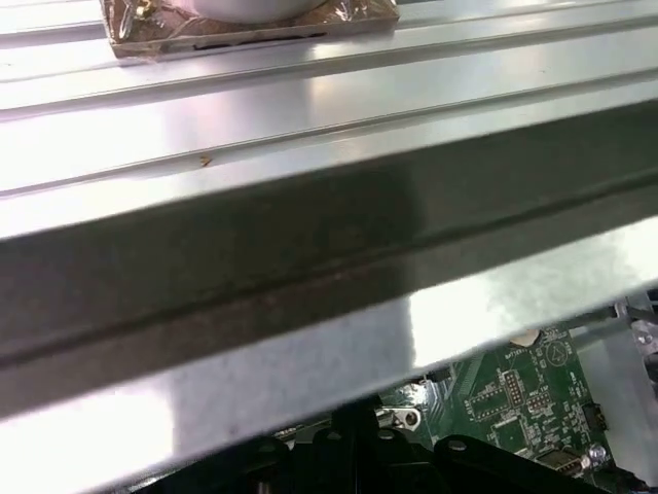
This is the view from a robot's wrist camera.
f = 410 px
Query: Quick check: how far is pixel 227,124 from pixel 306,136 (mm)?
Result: approx. 41 mm
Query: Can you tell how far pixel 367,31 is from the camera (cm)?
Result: approx. 23.6 cm
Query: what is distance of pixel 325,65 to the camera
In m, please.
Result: approx. 0.227 m
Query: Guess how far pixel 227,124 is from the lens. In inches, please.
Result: approx. 8.3 in
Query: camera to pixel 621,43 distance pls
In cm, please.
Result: approx. 27.1 cm
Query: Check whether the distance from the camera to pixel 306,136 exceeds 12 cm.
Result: yep
